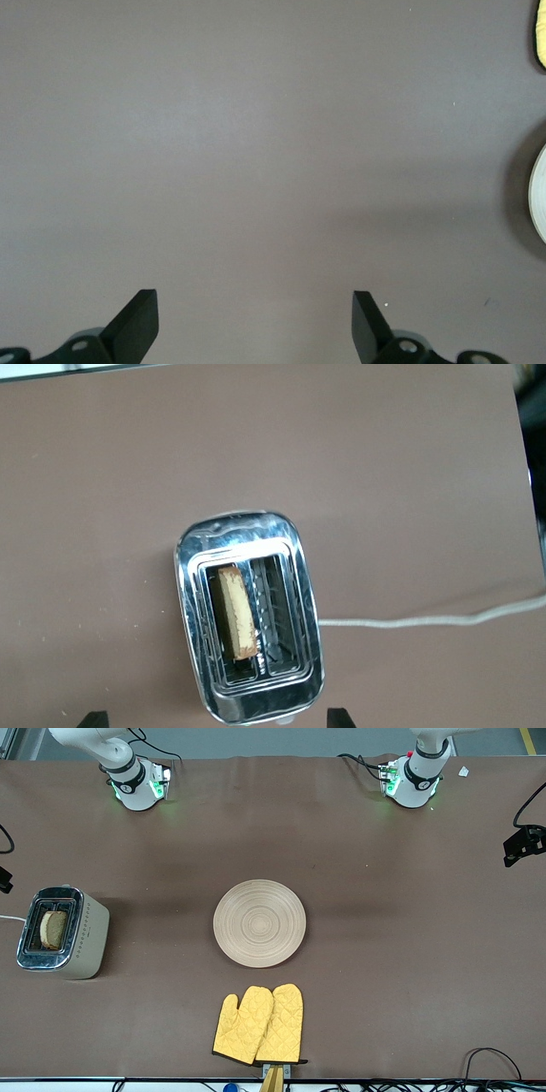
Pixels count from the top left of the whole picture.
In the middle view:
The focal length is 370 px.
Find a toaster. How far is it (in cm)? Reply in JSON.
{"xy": [250, 618], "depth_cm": 40.4}
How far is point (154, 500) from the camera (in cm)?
59.0
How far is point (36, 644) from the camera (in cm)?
56.8
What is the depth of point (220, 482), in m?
0.602
